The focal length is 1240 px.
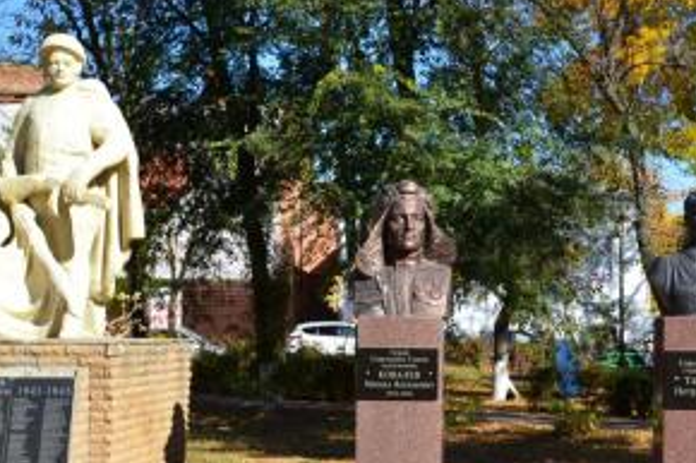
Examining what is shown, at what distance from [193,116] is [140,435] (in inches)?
425

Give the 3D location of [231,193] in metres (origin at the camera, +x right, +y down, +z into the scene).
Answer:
(-1.77, -0.58, 19.11)

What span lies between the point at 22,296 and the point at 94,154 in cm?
118

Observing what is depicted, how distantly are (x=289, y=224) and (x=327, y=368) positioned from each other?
20.2 feet

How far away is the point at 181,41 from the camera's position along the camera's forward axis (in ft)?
63.9

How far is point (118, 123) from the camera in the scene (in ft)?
31.9

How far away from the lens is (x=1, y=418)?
8.48 meters

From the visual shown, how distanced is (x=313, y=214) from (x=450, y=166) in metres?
3.52

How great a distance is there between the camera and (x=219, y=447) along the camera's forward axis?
1674cm

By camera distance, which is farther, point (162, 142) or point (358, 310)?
point (162, 142)

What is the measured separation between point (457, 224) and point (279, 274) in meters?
8.49

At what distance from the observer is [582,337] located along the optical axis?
56.2 feet

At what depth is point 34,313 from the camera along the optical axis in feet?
30.8

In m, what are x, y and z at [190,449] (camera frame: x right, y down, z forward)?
(-2.03, 2.83, 16.26)

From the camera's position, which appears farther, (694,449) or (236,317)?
(236,317)

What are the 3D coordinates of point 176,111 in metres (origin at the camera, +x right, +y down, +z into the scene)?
(-2.66, -1.87, 19.61)

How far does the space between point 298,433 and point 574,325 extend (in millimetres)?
4578

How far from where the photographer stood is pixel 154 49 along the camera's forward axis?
1932cm

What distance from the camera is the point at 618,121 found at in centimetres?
1685

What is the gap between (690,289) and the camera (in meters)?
7.44

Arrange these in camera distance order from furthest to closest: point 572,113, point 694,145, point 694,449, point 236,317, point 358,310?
point 236,317, point 694,145, point 572,113, point 358,310, point 694,449

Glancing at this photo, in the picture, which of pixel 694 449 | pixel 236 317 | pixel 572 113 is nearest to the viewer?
pixel 694 449

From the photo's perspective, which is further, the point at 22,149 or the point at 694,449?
the point at 22,149
